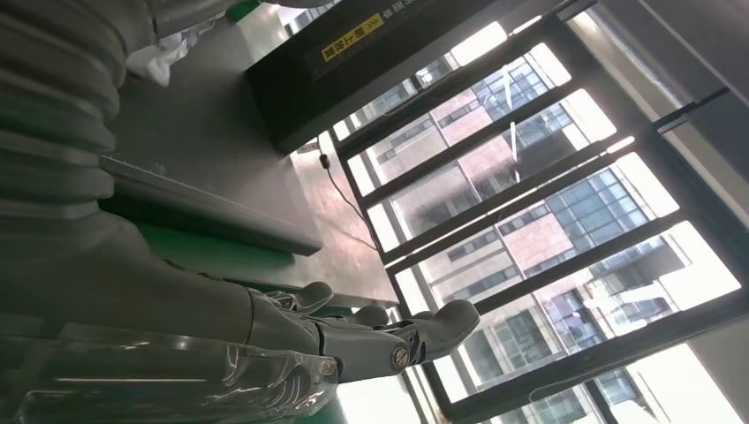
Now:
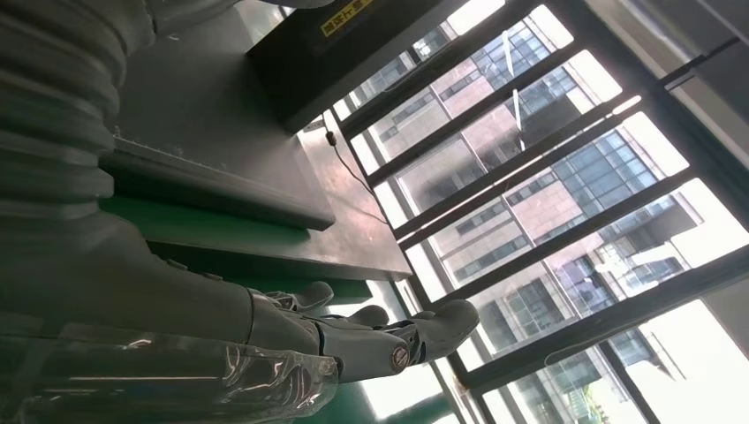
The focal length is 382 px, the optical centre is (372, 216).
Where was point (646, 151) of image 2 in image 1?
[638, 190]
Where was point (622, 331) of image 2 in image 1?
[609, 370]
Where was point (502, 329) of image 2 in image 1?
[488, 360]
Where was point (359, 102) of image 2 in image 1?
[358, 124]
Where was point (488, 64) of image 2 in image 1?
[488, 95]
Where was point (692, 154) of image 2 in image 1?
[683, 197]
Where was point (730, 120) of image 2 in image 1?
[719, 167]
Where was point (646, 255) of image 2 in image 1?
[634, 293]
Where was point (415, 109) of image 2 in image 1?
[414, 133]
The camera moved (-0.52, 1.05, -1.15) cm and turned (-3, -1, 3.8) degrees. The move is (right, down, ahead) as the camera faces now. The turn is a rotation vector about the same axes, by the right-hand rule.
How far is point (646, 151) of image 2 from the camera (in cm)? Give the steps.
In image 1: (638, 190)
Lens distortion: small
Without the rotation = (638, 190) rotated by (3, 1, -3.8) degrees = (647, 151)
Shift in x = 647 − 646 = 1 px, too small to triangulate
Depth by eye ≈ 237.8 cm
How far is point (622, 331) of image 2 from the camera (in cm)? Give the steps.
In image 1: (609, 370)
Lens distortion: small
Without the rotation = (609, 370) rotated by (3, 1, -3.8) degrees = (623, 333)
Shift in y = 333 − 331 = 2 px, too small to triangulate
Depth by eye ≈ 229.8 cm
